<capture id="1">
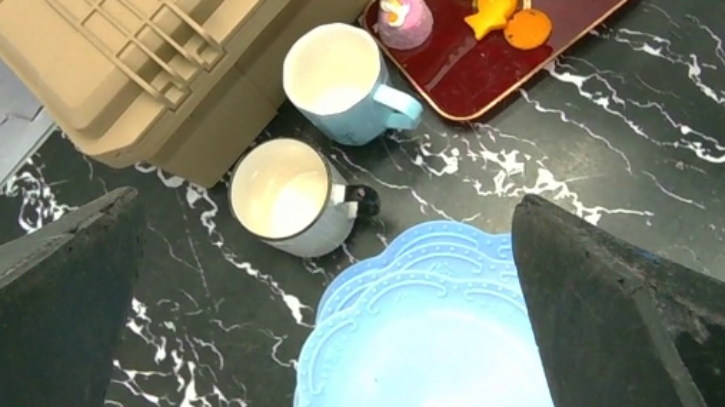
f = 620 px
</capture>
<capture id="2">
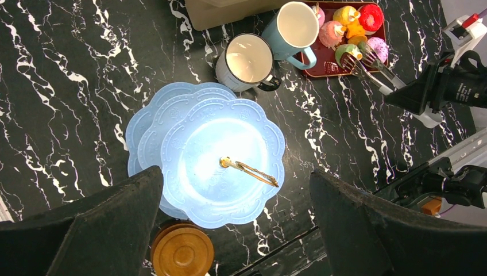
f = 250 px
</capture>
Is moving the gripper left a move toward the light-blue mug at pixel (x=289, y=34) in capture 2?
Nope.

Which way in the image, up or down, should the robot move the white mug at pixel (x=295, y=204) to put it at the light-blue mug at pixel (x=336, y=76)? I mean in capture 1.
Up.

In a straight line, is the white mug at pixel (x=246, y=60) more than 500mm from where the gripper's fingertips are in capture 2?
Nope.

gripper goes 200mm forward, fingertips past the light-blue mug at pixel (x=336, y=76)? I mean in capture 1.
Nope.

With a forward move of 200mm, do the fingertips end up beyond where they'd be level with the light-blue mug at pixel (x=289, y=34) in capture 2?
Nope.

